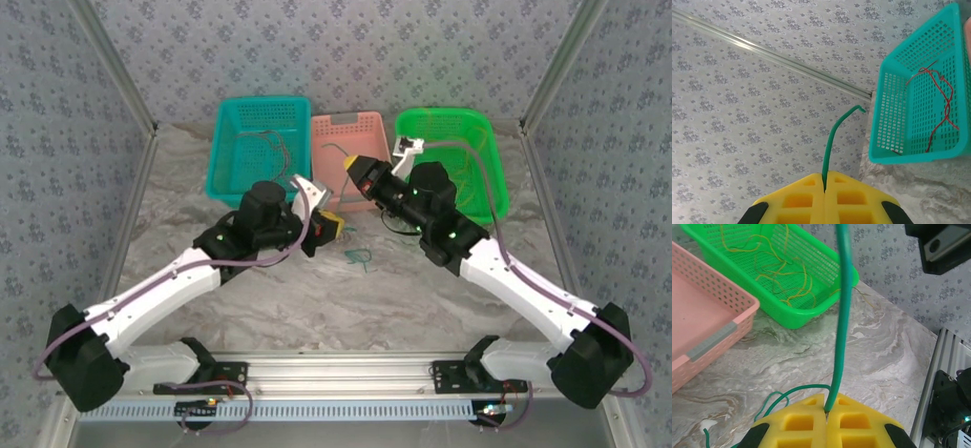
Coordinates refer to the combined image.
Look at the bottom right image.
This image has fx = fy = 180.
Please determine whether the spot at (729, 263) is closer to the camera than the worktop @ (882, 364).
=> yes
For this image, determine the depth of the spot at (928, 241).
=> Looks like 9.0 cm.
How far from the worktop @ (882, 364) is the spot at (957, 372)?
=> It's about 17.7 cm.
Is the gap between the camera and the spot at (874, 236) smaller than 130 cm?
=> yes
